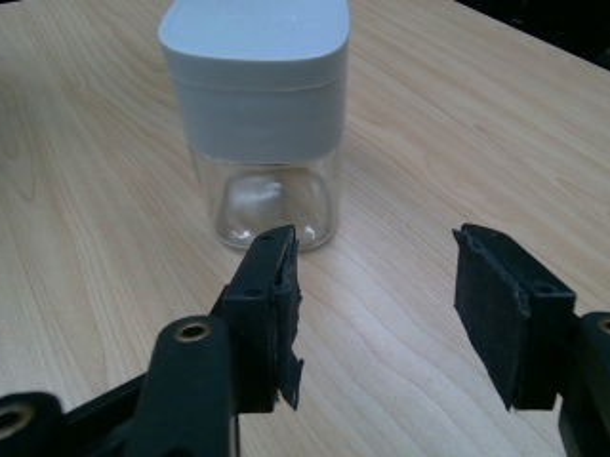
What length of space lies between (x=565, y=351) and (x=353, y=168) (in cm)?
22.6

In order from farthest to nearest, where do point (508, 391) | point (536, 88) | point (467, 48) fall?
point (467, 48), point (536, 88), point (508, 391)

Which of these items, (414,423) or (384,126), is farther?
(384,126)

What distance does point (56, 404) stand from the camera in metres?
0.06

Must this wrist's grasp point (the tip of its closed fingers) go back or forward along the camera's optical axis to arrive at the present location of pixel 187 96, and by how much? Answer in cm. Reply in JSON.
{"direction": "forward", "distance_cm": 5.3}

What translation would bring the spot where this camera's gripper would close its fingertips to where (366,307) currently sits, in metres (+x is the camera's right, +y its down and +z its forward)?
(0.013, 0.034, 0.101)

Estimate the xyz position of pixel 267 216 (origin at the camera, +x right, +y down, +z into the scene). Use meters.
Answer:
(-0.019, -0.007, 0.221)

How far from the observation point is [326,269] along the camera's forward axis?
0.23m

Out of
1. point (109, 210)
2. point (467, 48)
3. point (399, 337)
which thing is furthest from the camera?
point (467, 48)

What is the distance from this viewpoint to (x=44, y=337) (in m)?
0.21

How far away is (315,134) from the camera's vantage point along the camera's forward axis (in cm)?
17.5

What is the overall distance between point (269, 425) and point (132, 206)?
6.21 inches

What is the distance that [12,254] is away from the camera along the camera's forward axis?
0.788 ft

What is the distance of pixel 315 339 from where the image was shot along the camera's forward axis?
0.20 metres

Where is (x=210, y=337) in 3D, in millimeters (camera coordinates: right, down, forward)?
(-15, 18, 69)

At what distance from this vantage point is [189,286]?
22.4 centimetres

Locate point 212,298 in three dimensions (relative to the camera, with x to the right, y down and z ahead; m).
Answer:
(-0.047, 0.036, 0.218)

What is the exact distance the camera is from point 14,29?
0.42m

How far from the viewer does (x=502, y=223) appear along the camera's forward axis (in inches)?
9.76

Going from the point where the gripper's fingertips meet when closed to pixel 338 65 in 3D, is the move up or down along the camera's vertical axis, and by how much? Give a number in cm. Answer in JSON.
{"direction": "up", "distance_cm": 6.9}

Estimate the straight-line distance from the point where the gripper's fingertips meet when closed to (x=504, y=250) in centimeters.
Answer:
3.7

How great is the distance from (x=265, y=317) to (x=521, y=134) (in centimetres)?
30.8

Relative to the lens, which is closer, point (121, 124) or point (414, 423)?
point (414, 423)

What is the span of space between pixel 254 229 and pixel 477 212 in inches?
5.50

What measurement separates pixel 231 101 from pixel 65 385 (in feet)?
0.47

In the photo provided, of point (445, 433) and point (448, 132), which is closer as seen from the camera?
point (445, 433)

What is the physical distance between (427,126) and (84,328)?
262 mm
